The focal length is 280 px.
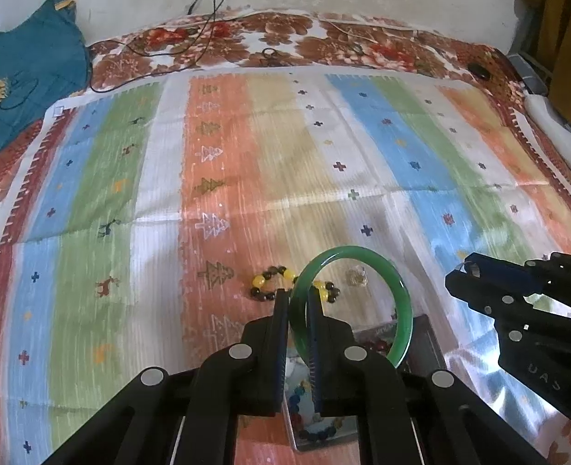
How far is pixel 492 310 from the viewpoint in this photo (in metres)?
0.12

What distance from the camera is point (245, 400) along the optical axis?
61 mm

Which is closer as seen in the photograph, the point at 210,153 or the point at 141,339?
the point at 141,339

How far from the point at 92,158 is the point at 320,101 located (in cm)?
44.5

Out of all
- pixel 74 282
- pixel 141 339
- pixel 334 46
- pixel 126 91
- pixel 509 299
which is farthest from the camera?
pixel 334 46

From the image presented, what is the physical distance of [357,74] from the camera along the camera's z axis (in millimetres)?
625

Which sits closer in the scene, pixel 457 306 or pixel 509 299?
pixel 509 299

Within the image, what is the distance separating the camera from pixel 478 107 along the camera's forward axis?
2.026ft

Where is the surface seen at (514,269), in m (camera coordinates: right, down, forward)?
(0.140, 0.023, 0.130)

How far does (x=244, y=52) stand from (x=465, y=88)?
2.206ft

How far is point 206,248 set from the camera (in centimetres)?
32.3

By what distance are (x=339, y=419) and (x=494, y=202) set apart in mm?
437

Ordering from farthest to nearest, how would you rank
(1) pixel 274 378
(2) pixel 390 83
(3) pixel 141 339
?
(2) pixel 390 83, (3) pixel 141 339, (1) pixel 274 378

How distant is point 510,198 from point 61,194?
803mm

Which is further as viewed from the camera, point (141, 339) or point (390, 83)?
point (390, 83)

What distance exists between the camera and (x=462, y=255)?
0.34 meters

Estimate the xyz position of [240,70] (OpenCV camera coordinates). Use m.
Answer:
(-0.109, -0.381, 0.585)

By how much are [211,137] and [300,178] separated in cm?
16.9

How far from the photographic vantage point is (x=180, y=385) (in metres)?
0.06

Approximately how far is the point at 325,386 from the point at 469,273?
142mm

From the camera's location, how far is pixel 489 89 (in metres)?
0.69

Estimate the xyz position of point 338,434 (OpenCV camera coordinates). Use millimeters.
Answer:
(48, 191, 214)

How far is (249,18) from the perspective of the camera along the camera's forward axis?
693 mm
